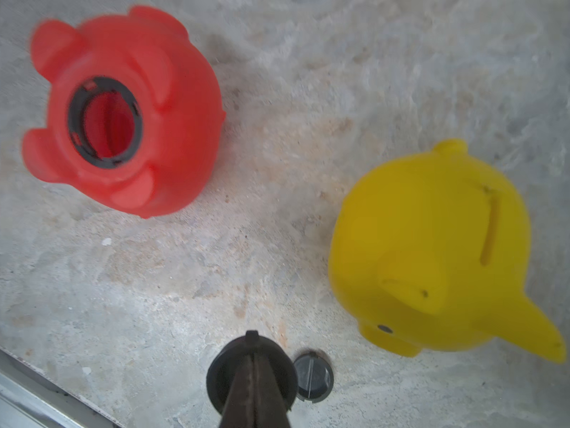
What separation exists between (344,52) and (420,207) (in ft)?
0.584

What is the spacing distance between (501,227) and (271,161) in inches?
6.23

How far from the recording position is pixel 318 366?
0.207 metres

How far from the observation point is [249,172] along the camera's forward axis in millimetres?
222

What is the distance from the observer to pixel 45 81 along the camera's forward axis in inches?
8.33

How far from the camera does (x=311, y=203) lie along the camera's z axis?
224mm

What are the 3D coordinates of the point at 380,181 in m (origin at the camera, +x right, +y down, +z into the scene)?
(0.053, -0.017, 0.147)

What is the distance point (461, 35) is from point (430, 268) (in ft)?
0.787

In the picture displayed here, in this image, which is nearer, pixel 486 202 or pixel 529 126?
pixel 486 202

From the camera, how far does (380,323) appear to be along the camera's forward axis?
14.0 centimetres

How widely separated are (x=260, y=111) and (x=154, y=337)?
21.7cm

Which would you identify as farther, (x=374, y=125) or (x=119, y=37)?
(x=374, y=125)

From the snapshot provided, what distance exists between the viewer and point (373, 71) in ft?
0.797

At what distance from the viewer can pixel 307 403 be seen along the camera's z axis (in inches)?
8.16

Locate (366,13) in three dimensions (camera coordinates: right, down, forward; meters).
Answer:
(0.073, -0.175, 0.248)

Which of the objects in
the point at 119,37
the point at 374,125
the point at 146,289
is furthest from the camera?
the point at 374,125

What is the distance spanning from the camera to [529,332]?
0.125 meters

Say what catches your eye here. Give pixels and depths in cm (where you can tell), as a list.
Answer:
- black round plug (217, 374): 8.5 cm
- red piggy bank (129, 110)
- yellow piggy bank (432, 251): 12.3 cm
